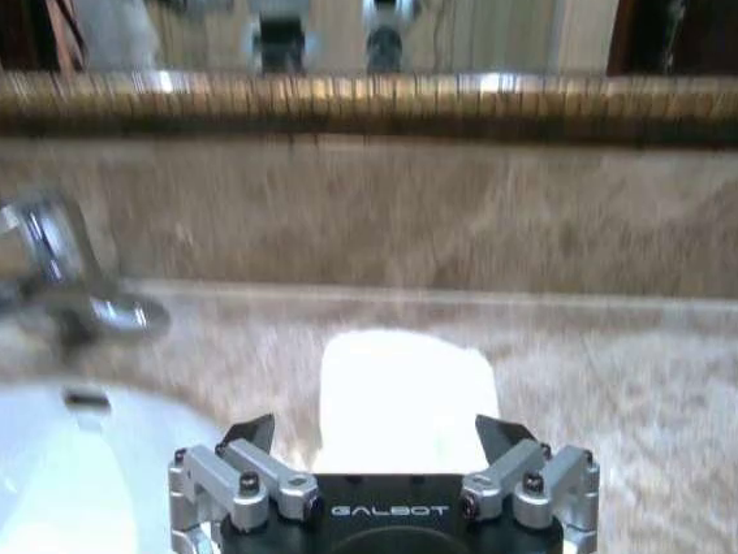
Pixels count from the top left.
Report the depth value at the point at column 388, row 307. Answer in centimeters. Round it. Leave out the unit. 45
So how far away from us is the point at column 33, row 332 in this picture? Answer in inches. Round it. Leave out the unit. 17
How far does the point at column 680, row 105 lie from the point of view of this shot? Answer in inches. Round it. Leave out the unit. 15
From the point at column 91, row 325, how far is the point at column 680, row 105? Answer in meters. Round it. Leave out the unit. 0.57
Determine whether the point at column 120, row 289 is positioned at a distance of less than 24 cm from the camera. No
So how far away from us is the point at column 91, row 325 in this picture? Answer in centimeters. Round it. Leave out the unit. 39
